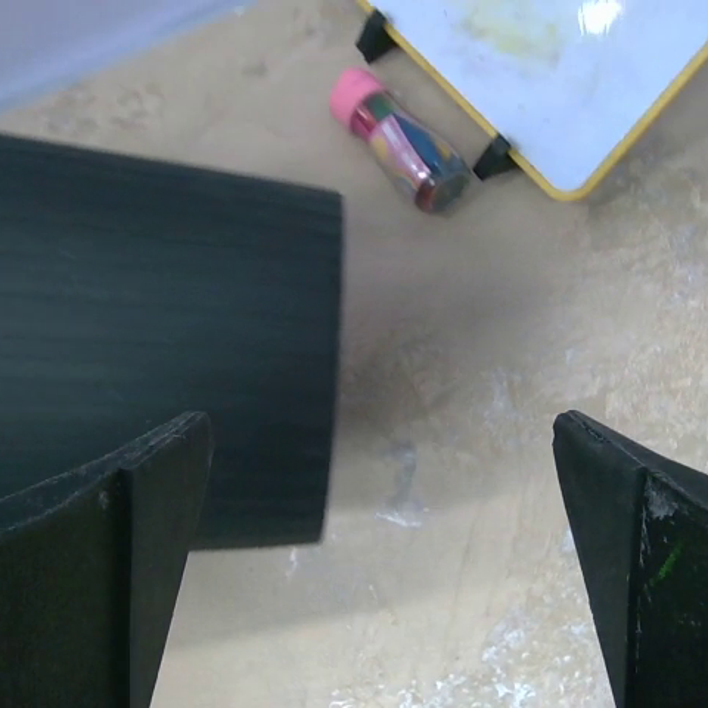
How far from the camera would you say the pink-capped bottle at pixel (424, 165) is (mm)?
386 millimeters from the camera.
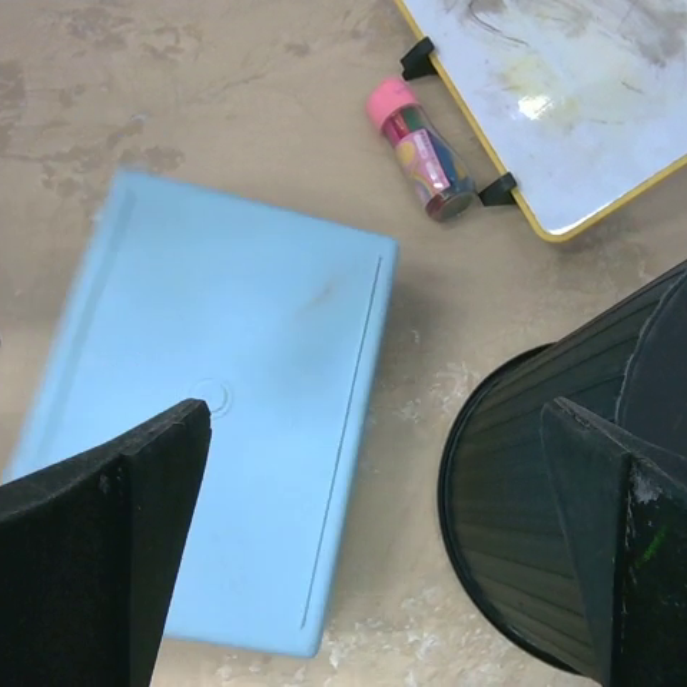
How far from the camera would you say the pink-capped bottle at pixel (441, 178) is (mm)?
436 millimeters from the camera.
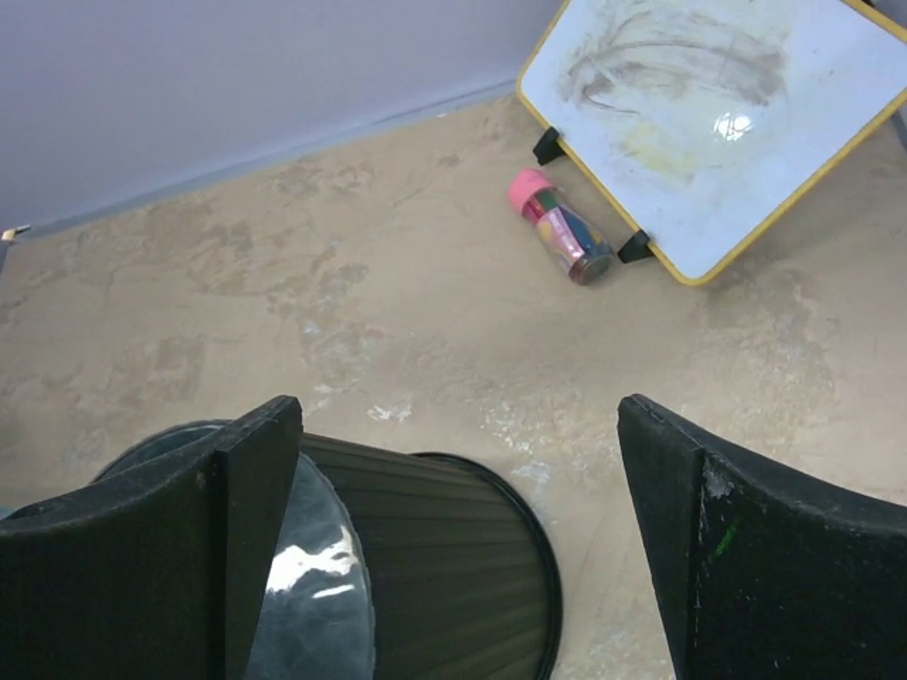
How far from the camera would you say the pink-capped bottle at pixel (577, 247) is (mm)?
477 millimeters from the camera.
